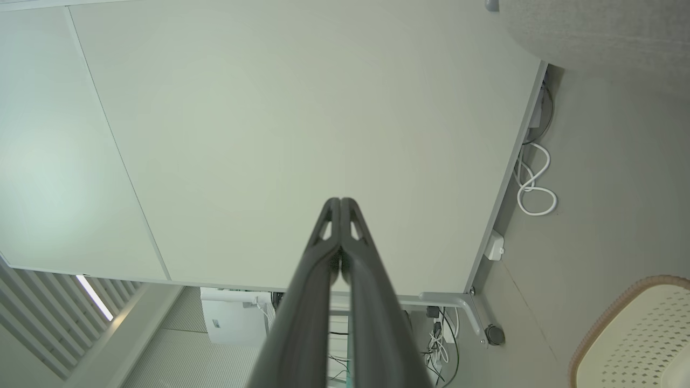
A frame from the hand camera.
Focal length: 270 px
Prompt: Which one is less deep in the scene, pixel (499, 33) or pixel (207, 109)?
Response: Pixel (499, 33).

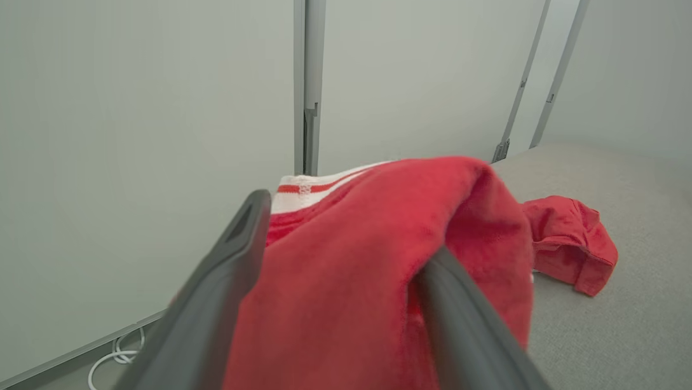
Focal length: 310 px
Prompt: Which one is less deep in the scene, pixel (58, 368) or pixel (436, 100)?
Response: Pixel (58, 368).

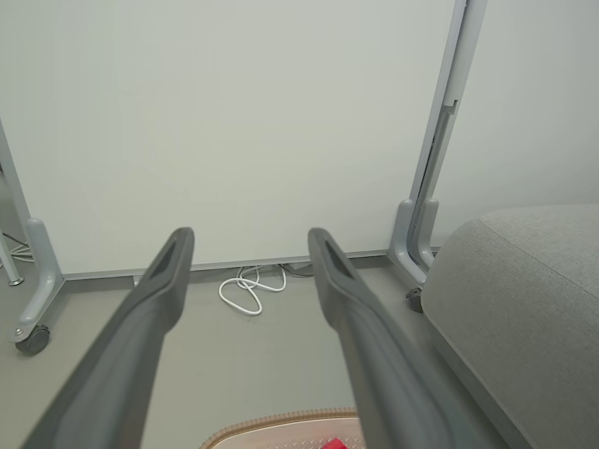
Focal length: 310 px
Prompt: Which one is less deep in the scene, pixel (40, 133) or pixel (532, 269)?
Response: Pixel (532, 269).

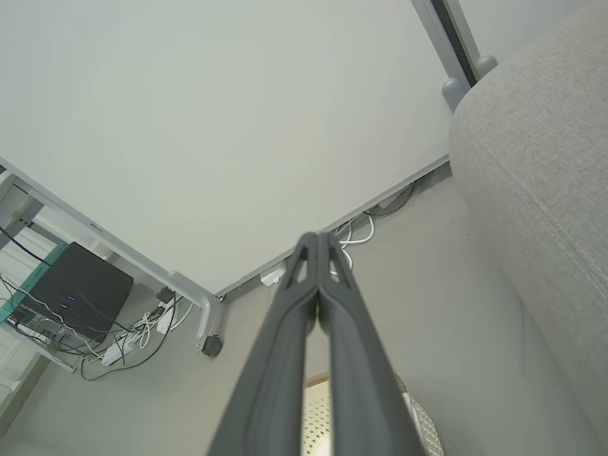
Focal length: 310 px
Prompt: Which one is less deep in the scene, pixel (424, 142) or pixel (588, 118)?
Response: Pixel (588, 118).

